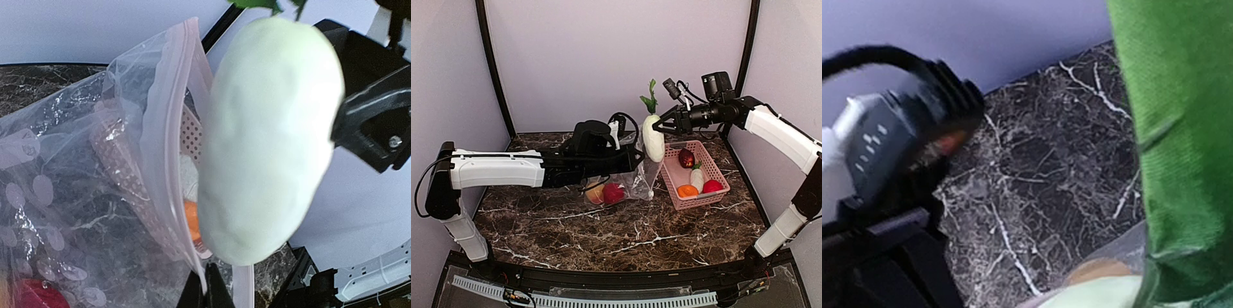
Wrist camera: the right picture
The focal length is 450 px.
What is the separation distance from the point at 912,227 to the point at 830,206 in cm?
3.8

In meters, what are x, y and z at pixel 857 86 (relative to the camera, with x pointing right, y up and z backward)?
(-0.298, 0.117, -0.741)

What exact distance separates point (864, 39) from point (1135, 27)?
74.1 centimetres

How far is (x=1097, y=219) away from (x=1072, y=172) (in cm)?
8.9

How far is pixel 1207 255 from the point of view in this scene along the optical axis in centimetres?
7.2

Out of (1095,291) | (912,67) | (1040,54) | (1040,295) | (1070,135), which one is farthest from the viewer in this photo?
(1040,54)

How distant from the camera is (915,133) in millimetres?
133

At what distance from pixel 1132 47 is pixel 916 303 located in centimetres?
13.8

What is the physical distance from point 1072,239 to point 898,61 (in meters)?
0.409

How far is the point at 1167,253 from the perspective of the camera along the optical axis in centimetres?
7.4

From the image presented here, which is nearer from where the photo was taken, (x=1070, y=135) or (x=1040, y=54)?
(x=1070, y=135)

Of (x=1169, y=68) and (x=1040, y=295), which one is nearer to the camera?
(x=1169, y=68)

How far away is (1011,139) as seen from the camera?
681 mm

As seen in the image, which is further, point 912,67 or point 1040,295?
point 1040,295

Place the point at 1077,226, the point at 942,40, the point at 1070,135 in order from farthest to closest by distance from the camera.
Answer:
the point at 942,40 > the point at 1070,135 > the point at 1077,226

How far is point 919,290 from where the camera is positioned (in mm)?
173

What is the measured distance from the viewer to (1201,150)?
0.215 ft

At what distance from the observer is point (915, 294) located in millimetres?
166

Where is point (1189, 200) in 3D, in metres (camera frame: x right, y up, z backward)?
(0.026, -0.008, -0.069)

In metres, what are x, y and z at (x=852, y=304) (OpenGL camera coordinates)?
(-0.070, -0.058, -0.161)

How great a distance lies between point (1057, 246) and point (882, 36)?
467 mm

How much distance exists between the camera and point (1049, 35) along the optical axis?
798 mm

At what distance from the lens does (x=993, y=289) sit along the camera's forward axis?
0.506 metres
